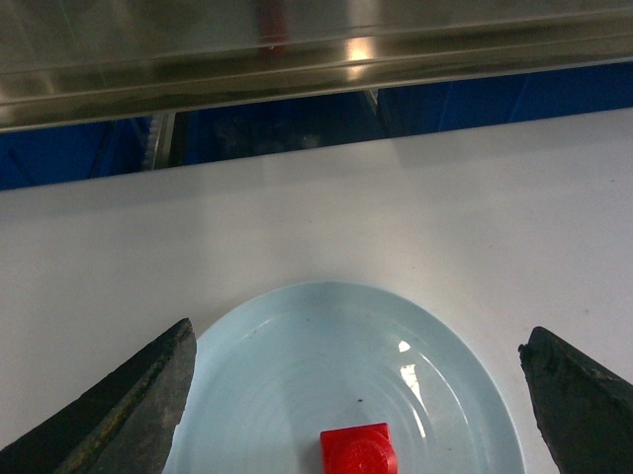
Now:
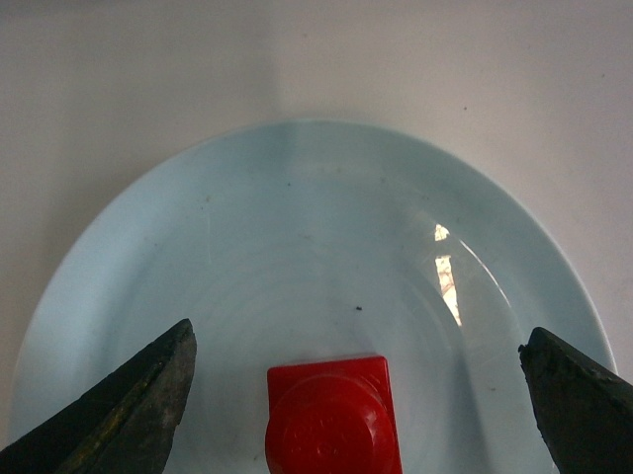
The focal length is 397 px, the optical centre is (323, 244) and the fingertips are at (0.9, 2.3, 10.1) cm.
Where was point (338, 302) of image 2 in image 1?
[347, 396]
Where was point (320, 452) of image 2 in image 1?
[361, 466]
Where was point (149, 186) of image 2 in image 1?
[220, 325]
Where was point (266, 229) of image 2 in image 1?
[295, 350]
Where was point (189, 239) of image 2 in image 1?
[243, 359]
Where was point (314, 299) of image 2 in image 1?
[330, 395]
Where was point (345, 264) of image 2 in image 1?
[349, 370]
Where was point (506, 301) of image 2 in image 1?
[451, 391]
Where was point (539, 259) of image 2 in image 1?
[467, 362]
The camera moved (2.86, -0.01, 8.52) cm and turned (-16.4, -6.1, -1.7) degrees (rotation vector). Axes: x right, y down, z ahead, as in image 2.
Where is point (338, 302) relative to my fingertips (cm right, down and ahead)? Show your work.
Match in image 1: (347, 396)
Lens distortion: small
Without the rotation = (347, 396) rotated by (16.4, 6.1, 1.7) degrees = (385, 278)
Shift in x = 385 - 338 = 47 px
Pixels from centre = 385 - 323 = 62 px
Depth = (focal length × move right - pixels from centre × move ahead) / shift = (397 × 2.86 - 62 × 8.52) / 47 = (1135.42 - 528.24) / 47 = 607.18 / 47 = 12.9 cm
Right of the camera = (x - centre x) × depth / focal length = (338 - 323) × 12.9 / 397 = 0.5 cm
Down from the camera = (y - centre y) × depth / focal length = (302 - 244) × 12.9 / 397 = 1.9 cm
From the fingertips = (right, down, depth) - fingertips = (0.5, 1.9, 12.9) - (0.9, 2.3, 10.1) = (-0.4, -0.4, 2.8) cm
Between the fingers? no
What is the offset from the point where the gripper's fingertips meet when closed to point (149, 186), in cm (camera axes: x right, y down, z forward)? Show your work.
Match in image 1: (220, 325)
Lens distortion: small
Without the rotation = (220, 325) rotated by (16.4, 6.1, 1.7) degrees = (265, 207)
Shift in x = 265 - 149 = 116 px
Pixels from centre = 265 - 323 = -58 px
Depth = (focal length × move right - pixels from centre × move ahead) / shift = (397 × 2.86 - (-58) × 8.52) / 116 = (1135.42 - (-494.16)) / 116 = 1629.58 / 116 = 14.0 cm
Right of the camera = (x - centre x) × depth / focal length = (149 - 323) × 14.0 / 397 = -6.1 cm
Down from the camera = (y - centre y) × depth / focal length = (186 - 244) × 14.0 / 397 = -2.0 cm
From the fingertips = (right, down, depth) - fingertips = (-6.1, -2.0, 14.0) - (0.9, 2.3, 10.1) = (-7.0, -4.3, 3.9) cm
Between the fingers? no
